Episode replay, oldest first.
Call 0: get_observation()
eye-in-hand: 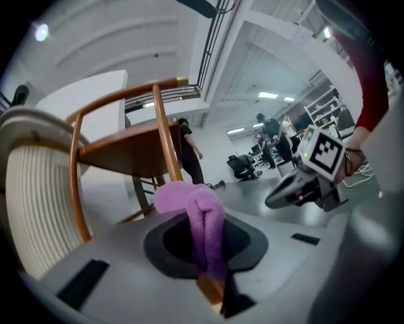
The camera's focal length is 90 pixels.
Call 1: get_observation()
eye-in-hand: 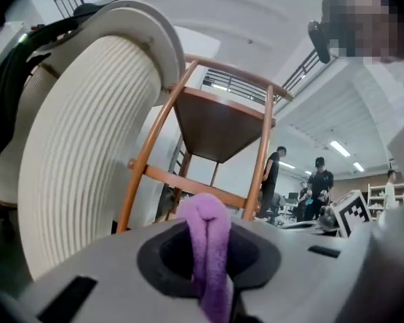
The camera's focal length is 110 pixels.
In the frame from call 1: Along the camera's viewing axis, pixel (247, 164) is 3.24 meters out.
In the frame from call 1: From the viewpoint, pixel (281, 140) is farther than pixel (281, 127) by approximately 0.72 meters.
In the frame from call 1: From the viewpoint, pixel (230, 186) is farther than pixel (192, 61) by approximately 2.85 meters.
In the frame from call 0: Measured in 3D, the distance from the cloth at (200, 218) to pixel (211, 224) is 0.01 meters.
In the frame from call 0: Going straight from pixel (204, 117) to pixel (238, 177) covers 2.30 meters.
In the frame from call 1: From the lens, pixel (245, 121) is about 0.26 meters away.
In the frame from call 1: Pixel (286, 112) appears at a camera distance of 1.89 meters.
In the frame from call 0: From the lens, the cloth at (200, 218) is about 0.08 meters away.
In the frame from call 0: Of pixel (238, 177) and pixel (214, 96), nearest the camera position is pixel (214, 96).
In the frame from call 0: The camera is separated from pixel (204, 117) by 3.13 meters.
